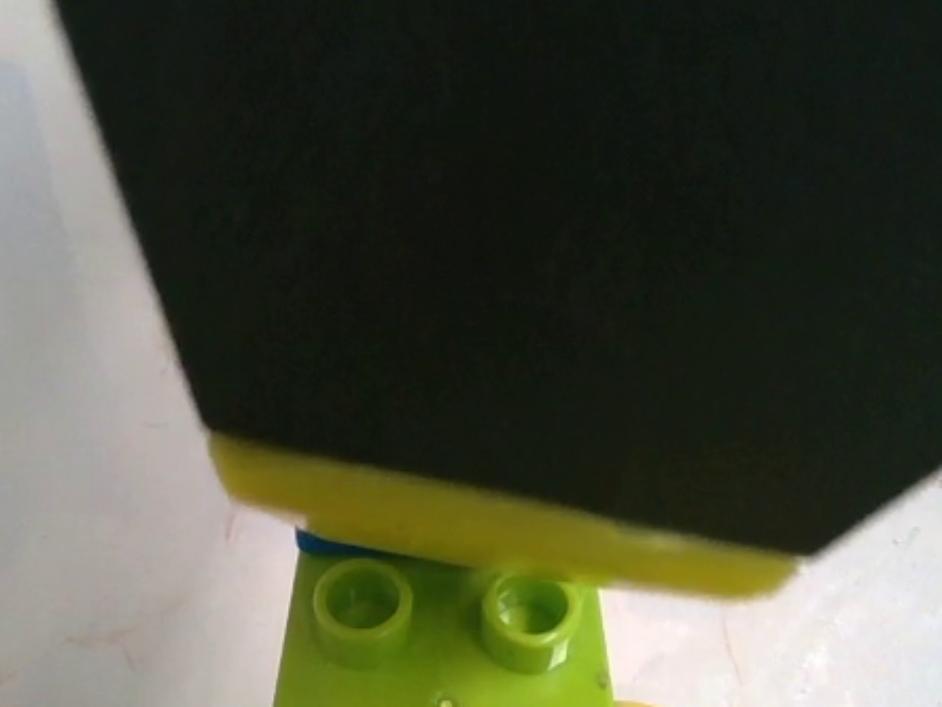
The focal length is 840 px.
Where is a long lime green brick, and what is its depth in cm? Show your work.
Position in the image: (431, 678)
Opposite edges: (281, 670), (609, 684)
Span in pixels = √((609 − 281)² + (684 − 670)²) = 328 px
Physical span ≈ 3.0 cm
Distance from the camera = focal length × physical span / span in pixels = 840 × 3.0 / 328 = 7.7 cm
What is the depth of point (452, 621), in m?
0.080
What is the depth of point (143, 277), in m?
0.296
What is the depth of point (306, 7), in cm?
2.9
